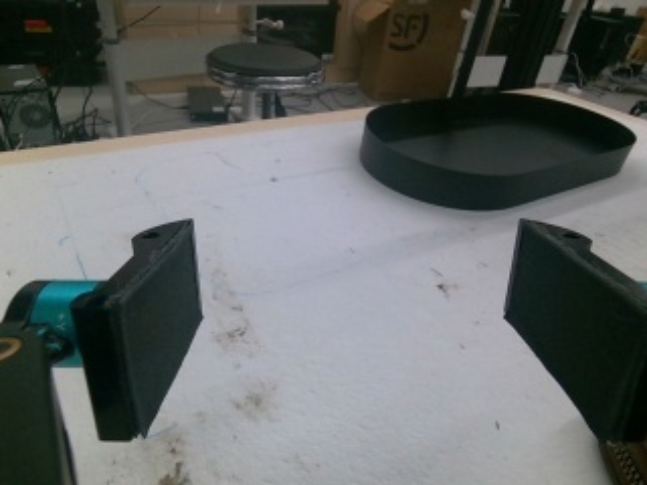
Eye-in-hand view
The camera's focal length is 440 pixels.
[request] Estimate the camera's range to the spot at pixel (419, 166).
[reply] 31.7 centimetres
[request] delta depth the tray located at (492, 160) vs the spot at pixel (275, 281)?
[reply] 17.9 centimetres
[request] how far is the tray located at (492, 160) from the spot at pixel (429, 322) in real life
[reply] 24.8 centimetres
